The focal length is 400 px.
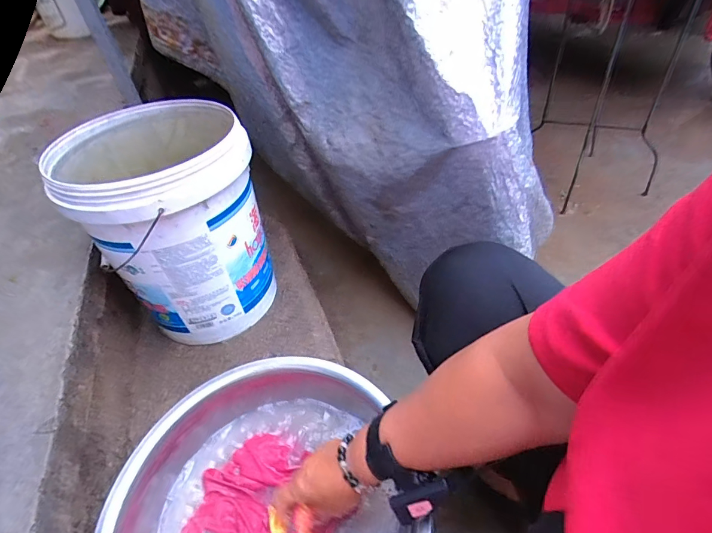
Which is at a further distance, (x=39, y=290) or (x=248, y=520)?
(x=39, y=290)

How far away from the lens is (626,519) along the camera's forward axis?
19.0 centimetres

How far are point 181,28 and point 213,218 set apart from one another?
69.8 cm

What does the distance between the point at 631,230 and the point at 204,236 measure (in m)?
1.19

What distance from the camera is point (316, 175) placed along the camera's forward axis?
1020 mm

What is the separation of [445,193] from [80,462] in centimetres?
63.5

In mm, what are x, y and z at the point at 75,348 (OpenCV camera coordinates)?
(-384, 112, 547)

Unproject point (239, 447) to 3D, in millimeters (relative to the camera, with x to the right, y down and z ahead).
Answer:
(-174, 270, 594)

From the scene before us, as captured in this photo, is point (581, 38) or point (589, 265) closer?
point (589, 265)

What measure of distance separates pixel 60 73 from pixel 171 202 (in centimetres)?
140.7

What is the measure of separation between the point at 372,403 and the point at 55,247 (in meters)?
0.62

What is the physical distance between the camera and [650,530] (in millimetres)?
179

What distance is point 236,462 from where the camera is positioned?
575mm

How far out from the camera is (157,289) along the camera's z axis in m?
0.67

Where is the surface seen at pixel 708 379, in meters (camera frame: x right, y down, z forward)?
(0.146, 0.047, 0.165)

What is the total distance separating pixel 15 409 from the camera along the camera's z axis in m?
0.48

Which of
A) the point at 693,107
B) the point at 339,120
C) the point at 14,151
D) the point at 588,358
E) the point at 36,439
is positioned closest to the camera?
the point at 588,358

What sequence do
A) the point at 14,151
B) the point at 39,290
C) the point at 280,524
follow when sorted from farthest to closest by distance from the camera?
1. the point at 14,151
2. the point at 39,290
3. the point at 280,524

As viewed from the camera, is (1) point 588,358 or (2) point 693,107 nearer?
(1) point 588,358

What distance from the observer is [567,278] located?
42.36 inches

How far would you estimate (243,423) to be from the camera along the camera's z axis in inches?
24.29

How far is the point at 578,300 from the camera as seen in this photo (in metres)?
0.26

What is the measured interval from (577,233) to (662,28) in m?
1.04
